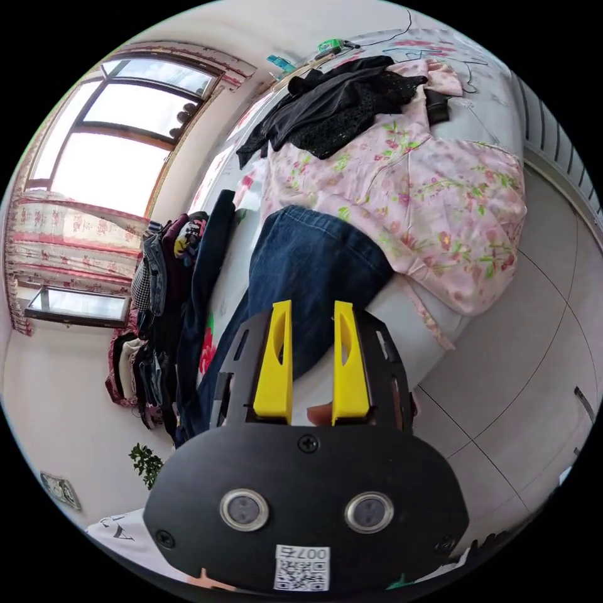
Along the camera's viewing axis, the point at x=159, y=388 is 80.3 cm out.
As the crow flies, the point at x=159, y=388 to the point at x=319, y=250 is 122.1 cm.
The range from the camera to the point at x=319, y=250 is 18.8 cm.
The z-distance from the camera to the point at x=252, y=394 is 6.4 cm.
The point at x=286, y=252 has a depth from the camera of 22.9 cm.
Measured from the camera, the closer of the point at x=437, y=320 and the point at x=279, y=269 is the point at x=437, y=320.
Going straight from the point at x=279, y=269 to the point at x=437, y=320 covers 19.6 cm.
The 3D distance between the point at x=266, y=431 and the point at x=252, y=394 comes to 1.9 cm.
